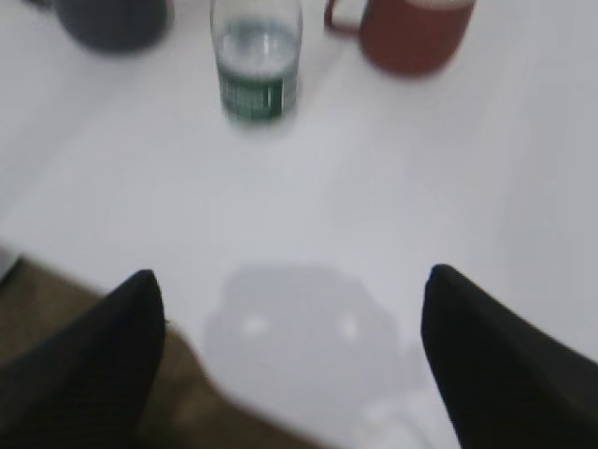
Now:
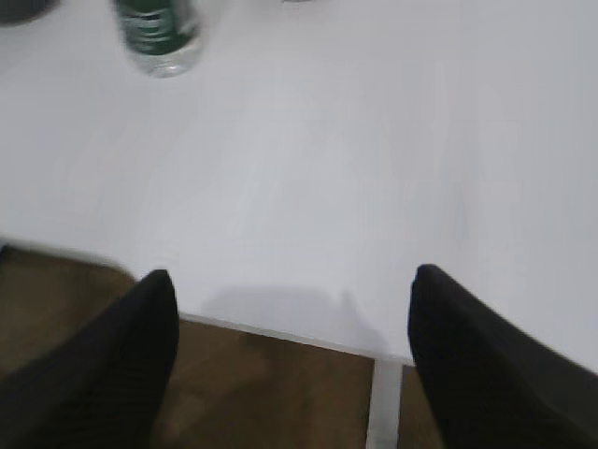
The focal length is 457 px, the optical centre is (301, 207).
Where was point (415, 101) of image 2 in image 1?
[515, 233]
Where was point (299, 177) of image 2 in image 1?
[375, 293]
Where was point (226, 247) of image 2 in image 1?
[287, 357]
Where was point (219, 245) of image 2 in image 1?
[279, 352]
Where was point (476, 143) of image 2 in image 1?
[573, 299]
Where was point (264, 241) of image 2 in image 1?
[327, 360]
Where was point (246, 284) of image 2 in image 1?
[299, 406]
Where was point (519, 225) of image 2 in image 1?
out of view
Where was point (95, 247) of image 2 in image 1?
hidden
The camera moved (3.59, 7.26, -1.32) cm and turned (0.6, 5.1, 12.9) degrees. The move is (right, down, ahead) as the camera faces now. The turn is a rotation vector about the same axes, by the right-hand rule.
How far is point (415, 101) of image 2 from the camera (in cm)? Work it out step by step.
Same point in image 1: (515, 233)
Lens distortion: small
Corrected for the turn = (515, 233) rotated by (-0.6, -5.1, -12.9) degrees = (468, 194)
Shift in y = 194 - 101 = 93 px
Pixels from centre = 194 - 207 = -13 px
Depth = (focal length × move down - pixels from centre × move ahead) / shift = (457 × 7.26 - (-13) × (-1.32)) / 93 = (3317.82 - 17.16) / 93 = 3300.66 / 93 = 35.5 cm
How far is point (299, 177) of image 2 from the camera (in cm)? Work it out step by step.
Same point in image 1: (375, 293)
Lens distortion: small
Corrected for the turn = (375, 293) rotated by (-0.6, -5.1, -12.9) degrees = (352, 283)
Shift in y = 283 - 177 = 106 px
Pixels from centre = 283 - 207 = 76 px
Depth = (focal length × move down - pixels from centre × move ahead) / shift = (457 × 7.26 - 76 × (-1.32)) / 106 = (3317.82 - (-100.32)) / 106 = 3418.14 / 106 = 32.2 cm
